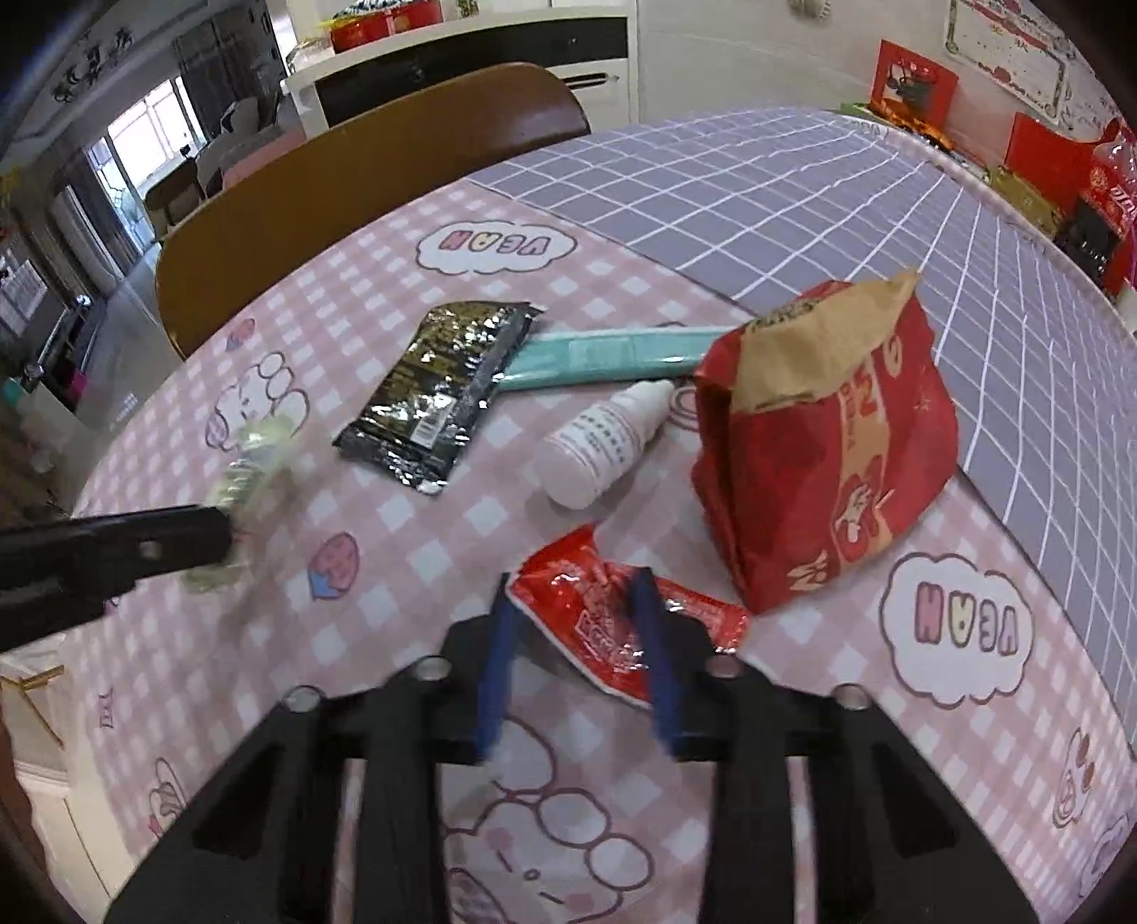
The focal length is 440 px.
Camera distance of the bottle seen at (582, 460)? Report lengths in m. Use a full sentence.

The camera sees the bottle seen at (582, 460) at a depth of 0.126m.

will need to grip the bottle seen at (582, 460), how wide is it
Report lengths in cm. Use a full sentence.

The real width of the bottle seen at (582, 460) is roughly 2.2cm.

